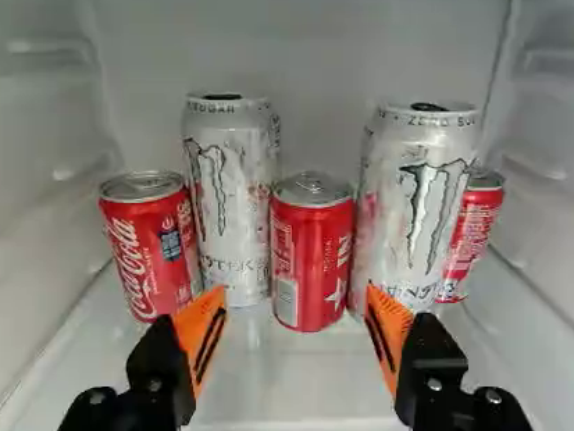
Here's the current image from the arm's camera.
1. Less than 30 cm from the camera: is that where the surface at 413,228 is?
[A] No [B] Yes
[B] Yes
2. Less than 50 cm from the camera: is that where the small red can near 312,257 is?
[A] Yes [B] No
[A] Yes
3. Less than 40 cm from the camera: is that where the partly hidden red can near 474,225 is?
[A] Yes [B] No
[A] Yes
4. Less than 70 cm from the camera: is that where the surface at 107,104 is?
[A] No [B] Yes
[B] Yes
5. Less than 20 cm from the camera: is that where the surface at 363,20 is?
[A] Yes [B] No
[B] No
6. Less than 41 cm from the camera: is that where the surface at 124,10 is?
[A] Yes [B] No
[A] Yes
